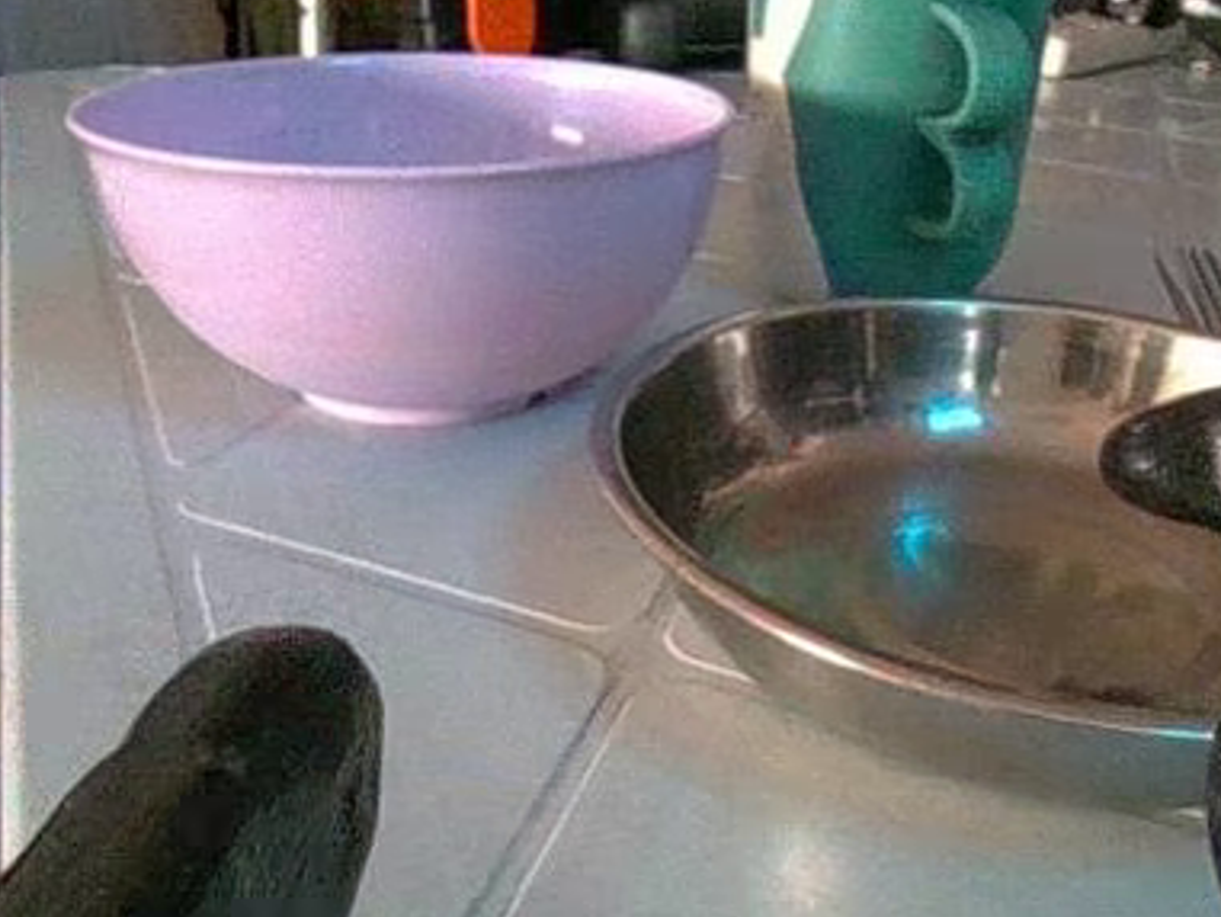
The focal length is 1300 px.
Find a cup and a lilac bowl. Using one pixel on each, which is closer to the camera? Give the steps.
Cup: pixel (895, 40), depth ≈ 31.0 cm
Lilac bowl: pixel (418, 238), depth ≈ 23.5 cm
Compare the depths: 23.5 < 31.0
Closer: lilac bowl
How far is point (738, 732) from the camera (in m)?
0.207
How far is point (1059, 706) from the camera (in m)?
0.162
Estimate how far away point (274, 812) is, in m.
0.077
